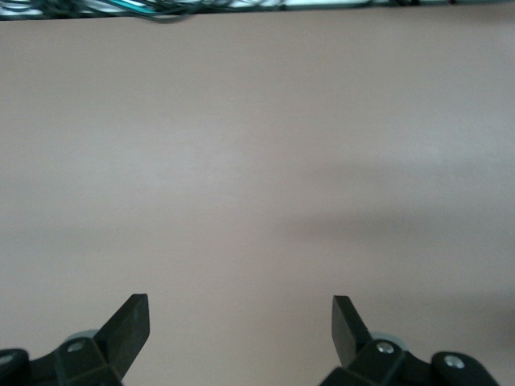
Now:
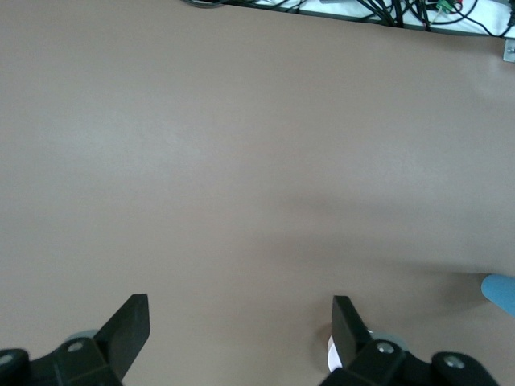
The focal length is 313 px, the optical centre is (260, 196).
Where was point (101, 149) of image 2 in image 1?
[80, 199]
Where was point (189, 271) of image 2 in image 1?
[193, 326]
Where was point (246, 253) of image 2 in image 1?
[255, 301]
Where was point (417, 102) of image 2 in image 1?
[447, 97]
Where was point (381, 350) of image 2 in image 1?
on the gripper
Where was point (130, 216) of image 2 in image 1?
[121, 270]
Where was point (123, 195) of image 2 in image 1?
[110, 247]
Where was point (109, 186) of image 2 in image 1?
[93, 240]
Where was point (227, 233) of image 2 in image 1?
[230, 280]
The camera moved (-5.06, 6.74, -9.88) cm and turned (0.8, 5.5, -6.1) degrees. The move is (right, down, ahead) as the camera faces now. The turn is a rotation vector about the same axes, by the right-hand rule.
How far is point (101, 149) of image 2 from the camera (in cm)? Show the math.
Match in image 1: (80, 199)
Lens distortion: small
Corrected for the turn = (80, 199) rotated by (-0.8, -5.5, 6.1) degrees = (38, 182)
Shift in x = 38 - 101 = -63 px
Pixels from centre = 38 - 260 = -222 px
Depth = (focal length · move right - pixels from centre · move ahead) / shift = (313 · (-5.06) - (-222) · (-9.88)) / (-63) = (-1583.78 - 2193.36) / (-63) = -3777.14 / (-63) = 60.0 cm
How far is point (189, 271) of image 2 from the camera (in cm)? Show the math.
Match in image 1: (193, 326)
Lens distortion: small
Corrected for the turn = (193, 326) rotated by (-0.8, -5.5, 6.1) degrees = (146, 325)
Shift in y = 325 - 271 = 54 px
Pixels from centre = 325 - 196 = 129 px
Depth = (focal length · move down - pixels from centre · move ahead) / shift = (313 · 6.74 - 129 · (-9.88)) / 54 = (2109.62 - (-1274.52)) / 54 = 3384.14 / 54 = 62.7 cm
